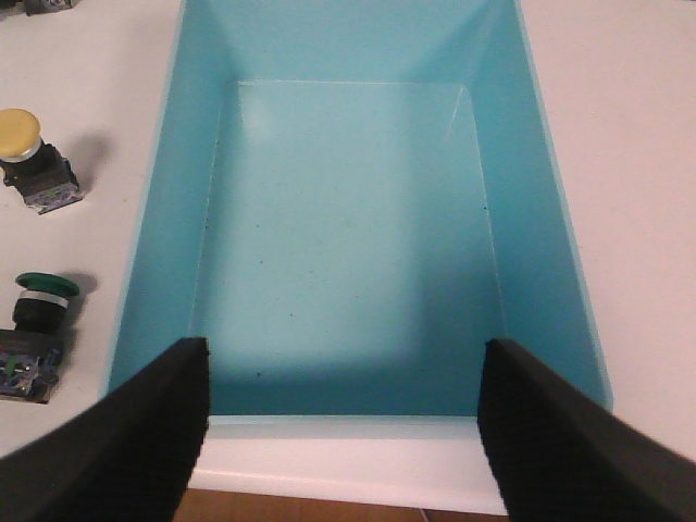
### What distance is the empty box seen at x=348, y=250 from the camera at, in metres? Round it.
0.39 m

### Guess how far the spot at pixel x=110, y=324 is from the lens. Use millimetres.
362 mm

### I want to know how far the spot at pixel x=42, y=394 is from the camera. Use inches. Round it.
13 in

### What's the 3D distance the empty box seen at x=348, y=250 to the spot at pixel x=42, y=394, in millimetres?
214 mm

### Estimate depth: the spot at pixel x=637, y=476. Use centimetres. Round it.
7 cm

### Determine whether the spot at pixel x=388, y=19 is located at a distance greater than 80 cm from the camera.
nope

